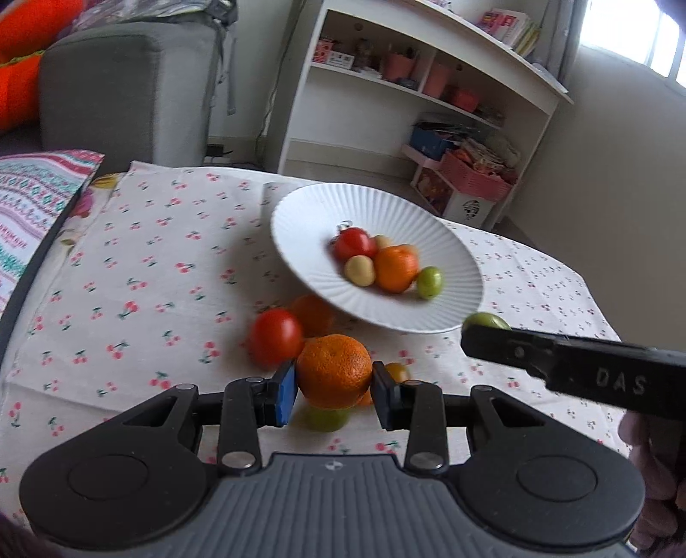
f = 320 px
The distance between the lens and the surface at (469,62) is 73.8 centimetres.
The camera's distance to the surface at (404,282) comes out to 28.4 centimetres.
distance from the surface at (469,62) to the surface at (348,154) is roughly 71.0 centimetres
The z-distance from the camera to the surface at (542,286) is 43.1 centimetres.
